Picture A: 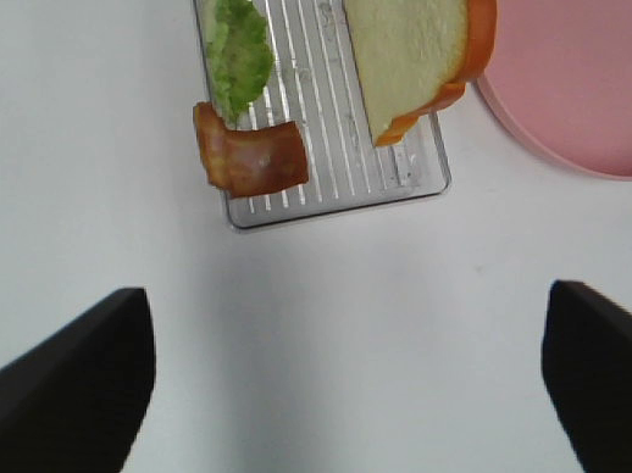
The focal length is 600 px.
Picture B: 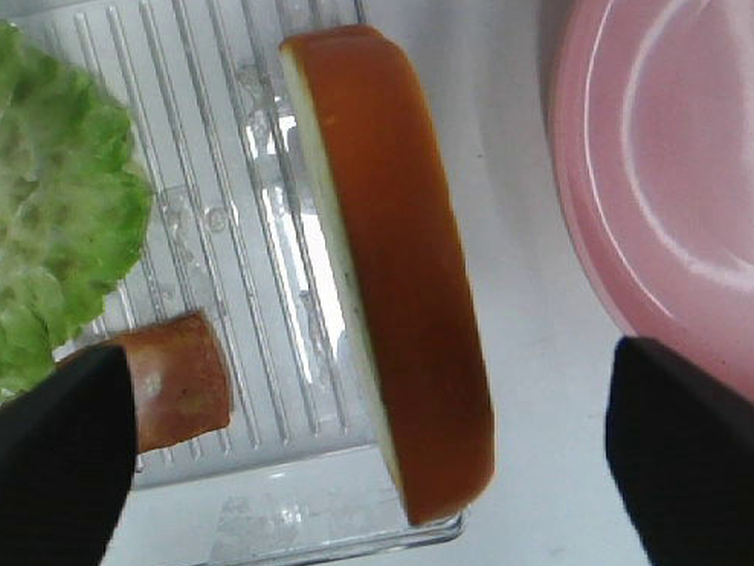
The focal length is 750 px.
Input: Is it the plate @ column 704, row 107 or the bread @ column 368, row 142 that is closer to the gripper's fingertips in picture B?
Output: bread
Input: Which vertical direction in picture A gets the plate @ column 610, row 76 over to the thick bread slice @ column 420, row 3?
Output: up
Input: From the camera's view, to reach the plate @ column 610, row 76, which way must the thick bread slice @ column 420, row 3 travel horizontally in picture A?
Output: right
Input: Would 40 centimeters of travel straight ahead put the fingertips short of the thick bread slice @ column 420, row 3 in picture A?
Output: No
